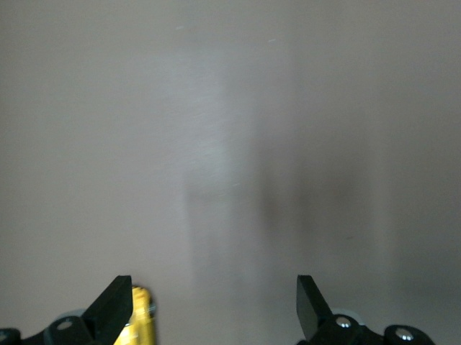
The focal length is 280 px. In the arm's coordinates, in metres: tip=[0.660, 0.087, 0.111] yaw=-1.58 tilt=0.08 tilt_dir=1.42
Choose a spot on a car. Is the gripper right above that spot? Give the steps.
Car: at (140, 317)
Spot straight below the gripper: (231, 228)
Offset right in the image ≈ -0.092 m
Offset up in the image ≈ -0.090 m
Image right, in the arm's axes = (cos(yaw), sin(yaw)) = (cos(-1.58), sin(-1.58)) = (-0.009, -1.000)
Image up, in the arm's axes = (-sin(yaw), cos(yaw)) = (1.000, -0.009)
Move = offset right · image right + offset up · image up = -0.092 · (-0.009, -1.000) + (-0.090) · (1.000, -0.009) = (-0.089, 0.093) m
Goal = tip + move = (0.660, 0.087) + (-0.089, 0.093) = (0.571, 0.180) m
Distance to move = √((-0.089)² + 0.093²) = 0.129 m
Lined up (within 0.02 m)? 0.129 ≥ 0.02, so no
